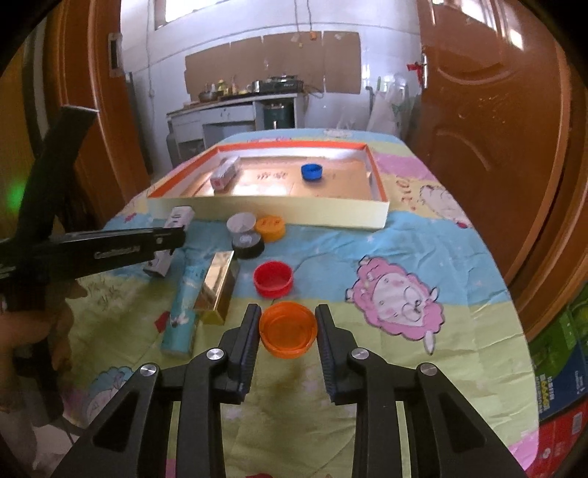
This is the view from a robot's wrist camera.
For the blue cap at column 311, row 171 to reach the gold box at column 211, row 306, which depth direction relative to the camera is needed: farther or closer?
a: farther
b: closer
b: closer
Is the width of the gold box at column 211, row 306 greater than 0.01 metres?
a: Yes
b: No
a: Yes
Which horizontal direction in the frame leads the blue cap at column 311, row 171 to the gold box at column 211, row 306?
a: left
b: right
a: left
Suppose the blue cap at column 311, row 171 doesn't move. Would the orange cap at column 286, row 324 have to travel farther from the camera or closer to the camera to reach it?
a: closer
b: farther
b: farther
